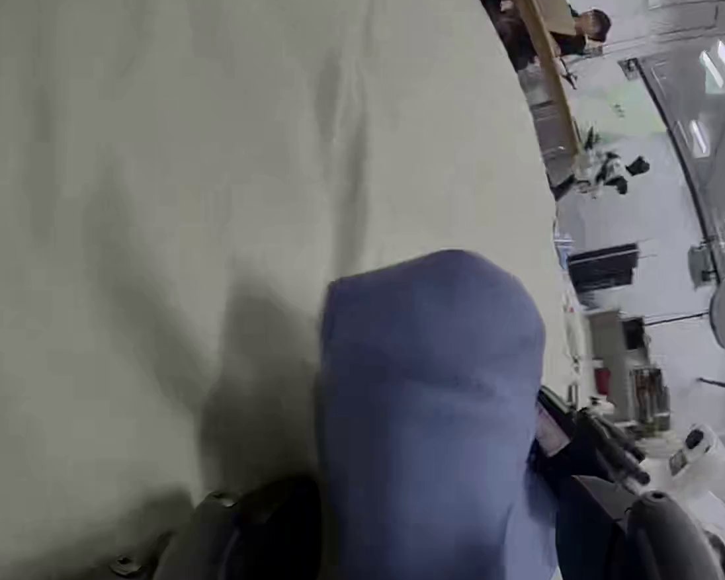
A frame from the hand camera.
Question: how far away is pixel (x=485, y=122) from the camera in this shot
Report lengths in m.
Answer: 0.383

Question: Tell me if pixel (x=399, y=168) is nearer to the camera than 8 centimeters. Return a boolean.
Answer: false

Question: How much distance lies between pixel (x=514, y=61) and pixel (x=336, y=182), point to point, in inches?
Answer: 106.2

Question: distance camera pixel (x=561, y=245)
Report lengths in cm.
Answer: 87.5

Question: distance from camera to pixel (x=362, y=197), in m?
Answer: 0.145

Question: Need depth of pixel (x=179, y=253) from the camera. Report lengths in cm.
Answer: 8.3

